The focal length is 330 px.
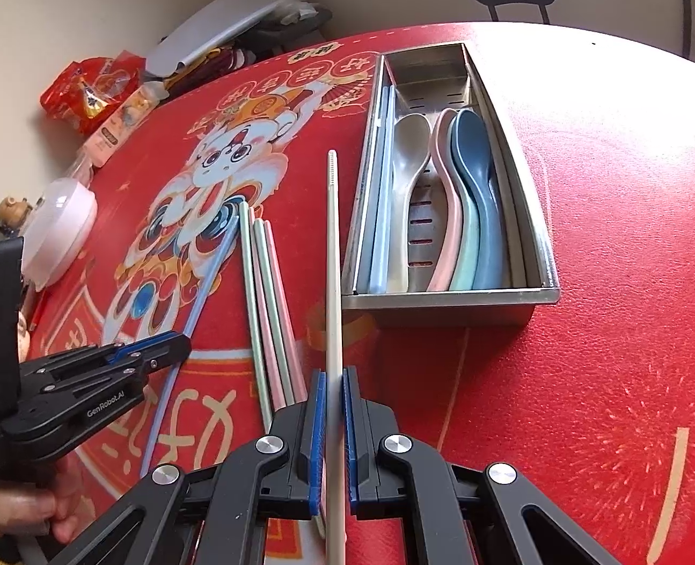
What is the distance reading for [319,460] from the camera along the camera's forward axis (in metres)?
0.077

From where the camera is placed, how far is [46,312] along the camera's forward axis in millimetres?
388

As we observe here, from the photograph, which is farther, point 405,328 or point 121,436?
point 121,436

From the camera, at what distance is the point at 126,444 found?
0.197m

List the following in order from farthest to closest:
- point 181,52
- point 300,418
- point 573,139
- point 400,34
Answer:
point 181,52 → point 400,34 → point 573,139 → point 300,418

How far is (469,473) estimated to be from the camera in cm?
6.8

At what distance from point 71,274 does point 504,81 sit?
644 mm

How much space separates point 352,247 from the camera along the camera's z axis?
0.528ft

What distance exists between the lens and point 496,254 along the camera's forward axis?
15.7cm

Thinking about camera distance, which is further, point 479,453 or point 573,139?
point 573,139

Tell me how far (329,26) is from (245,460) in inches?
52.64

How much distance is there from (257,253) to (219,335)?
0.066 metres

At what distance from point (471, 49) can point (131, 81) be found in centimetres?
85.6

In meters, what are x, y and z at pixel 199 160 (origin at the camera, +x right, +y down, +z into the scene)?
(-0.190, -0.161, 0.380)

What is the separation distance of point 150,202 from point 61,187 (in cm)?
24.1

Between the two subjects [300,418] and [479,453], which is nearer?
[300,418]

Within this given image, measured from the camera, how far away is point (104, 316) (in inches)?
11.57

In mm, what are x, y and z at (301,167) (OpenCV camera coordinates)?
(-40, -103, 282)

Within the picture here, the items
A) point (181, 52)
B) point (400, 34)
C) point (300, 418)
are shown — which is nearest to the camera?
point (300, 418)

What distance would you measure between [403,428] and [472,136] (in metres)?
0.183

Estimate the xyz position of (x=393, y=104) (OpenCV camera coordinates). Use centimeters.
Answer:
(4.0, -15.2, 25.3)

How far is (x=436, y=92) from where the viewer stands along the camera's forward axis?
279 millimetres

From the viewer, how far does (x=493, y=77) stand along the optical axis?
269 mm
